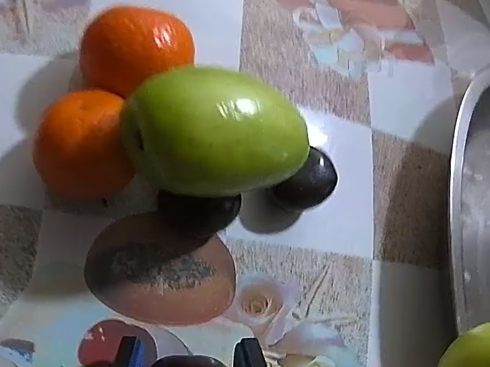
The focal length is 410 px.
Question: Along whichever side is longest, how long is the green apple @ x=205, y=131?
Answer: 51 mm.

Question: How wide is the green apple @ x=205, y=131, so I know how far to open the claw?
Answer: 34 mm.

